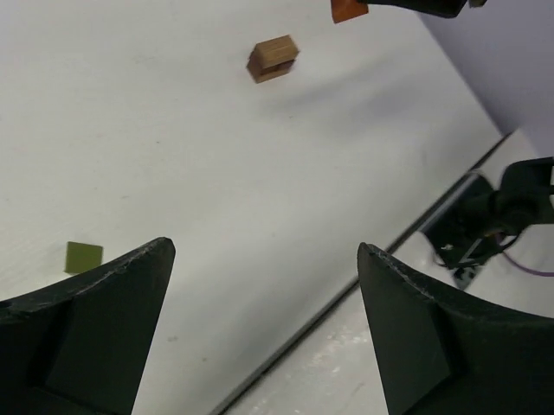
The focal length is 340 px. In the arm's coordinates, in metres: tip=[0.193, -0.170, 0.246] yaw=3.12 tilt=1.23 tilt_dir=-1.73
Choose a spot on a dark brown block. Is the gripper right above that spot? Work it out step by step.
Dark brown block: at (272, 56)
Going straight down, the gripper lands at: (186, 291)
Error right in the picture: about 0.077 m
Error up in the picture: about 0.302 m
Picture right, in the arm's axes = (cos(yaw), sin(yaw)) = (cos(3.12), sin(3.12)) = (-1.000, 0.022)
Picture up, in the arm's axes = (-sin(yaw), cos(yaw)) = (-0.022, -1.000)
Move = error right * picture right + error up * picture up = 0.077 * (-1.000, 0.022) + 0.302 * (-0.022, -1.000) = (-0.084, -0.300) m
Target = tip + move = (0.193, -0.170) + (-0.084, -0.300) = (0.109, -0.470) m
Distance to move = sqrt((-0.084)^2 + (-0.300)^2) = 0.312 m
Lined up (within 0.02 m)? 0.312 >= 0.02, so no
